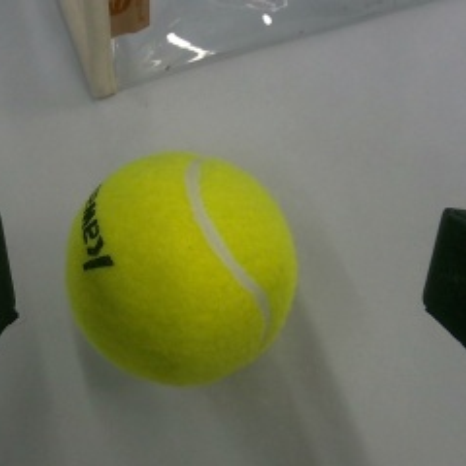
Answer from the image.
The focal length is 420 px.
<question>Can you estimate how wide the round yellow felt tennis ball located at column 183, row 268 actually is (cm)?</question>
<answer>6.0 centimeters or so.</answer>
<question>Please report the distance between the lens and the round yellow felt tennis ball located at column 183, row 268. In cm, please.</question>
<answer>Somewhere near 9.5 centimeters.</answer>
